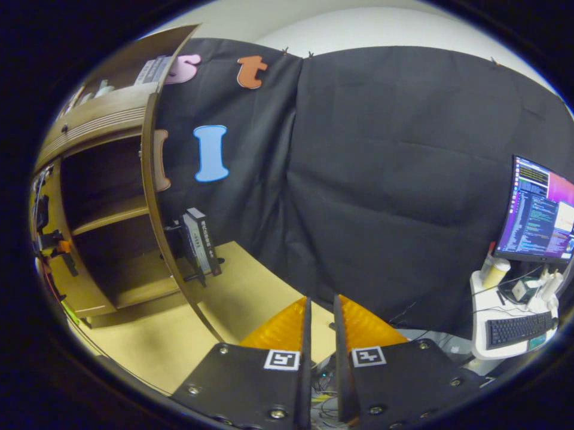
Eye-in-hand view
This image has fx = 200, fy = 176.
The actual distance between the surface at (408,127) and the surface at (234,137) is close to 783 mm.
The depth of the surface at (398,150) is 600 mm.
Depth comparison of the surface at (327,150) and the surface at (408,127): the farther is the surface at (327,150).
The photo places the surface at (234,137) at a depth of 859 mm.
